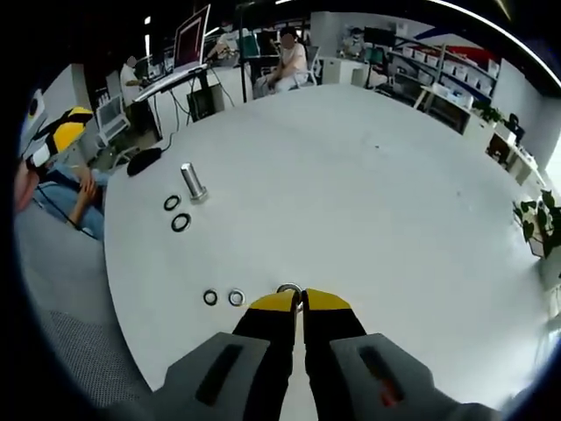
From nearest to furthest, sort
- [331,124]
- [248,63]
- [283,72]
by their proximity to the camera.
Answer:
[331,124], [248,63], [283,72]

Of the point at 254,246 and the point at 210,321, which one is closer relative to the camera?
the point at 210,321

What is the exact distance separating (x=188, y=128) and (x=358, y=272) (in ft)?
1.85

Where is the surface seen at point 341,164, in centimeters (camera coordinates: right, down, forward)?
(8.4, -7.8, 32.1)

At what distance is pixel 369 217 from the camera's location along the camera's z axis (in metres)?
0.24

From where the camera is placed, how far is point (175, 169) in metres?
0.32

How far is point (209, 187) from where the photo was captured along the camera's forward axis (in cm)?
28.4

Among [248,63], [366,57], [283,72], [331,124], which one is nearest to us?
[331,124]

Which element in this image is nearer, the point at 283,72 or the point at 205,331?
the point at 205,331

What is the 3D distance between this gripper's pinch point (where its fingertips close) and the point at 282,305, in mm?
45

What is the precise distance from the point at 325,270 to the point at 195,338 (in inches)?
6.51

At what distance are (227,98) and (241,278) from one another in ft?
7.10

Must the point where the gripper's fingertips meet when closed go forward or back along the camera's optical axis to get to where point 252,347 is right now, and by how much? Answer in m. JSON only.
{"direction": "back", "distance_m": 0.078}

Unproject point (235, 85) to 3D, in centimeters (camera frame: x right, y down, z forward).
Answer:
(-67.0, -137.7, 167.6)

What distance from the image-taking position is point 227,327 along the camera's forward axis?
0.498 feet

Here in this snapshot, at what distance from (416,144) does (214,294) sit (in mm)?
544

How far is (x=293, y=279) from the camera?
0.622 feet

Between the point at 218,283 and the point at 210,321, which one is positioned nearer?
the point at 210,321

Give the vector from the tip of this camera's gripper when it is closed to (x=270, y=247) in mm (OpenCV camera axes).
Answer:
(-40, -8, 87)

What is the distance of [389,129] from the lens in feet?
1.46

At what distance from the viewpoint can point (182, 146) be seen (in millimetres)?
384

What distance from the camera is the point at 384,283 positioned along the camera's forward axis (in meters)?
0.18

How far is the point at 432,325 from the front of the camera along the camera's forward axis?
0.14 meters

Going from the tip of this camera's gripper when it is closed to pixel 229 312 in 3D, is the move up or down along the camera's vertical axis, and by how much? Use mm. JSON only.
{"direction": "down", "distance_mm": 54}

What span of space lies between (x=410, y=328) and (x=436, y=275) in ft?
0.27

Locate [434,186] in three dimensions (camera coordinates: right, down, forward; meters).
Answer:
(0.278, -0.043, 0.292)

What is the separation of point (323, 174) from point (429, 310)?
258 millimetres
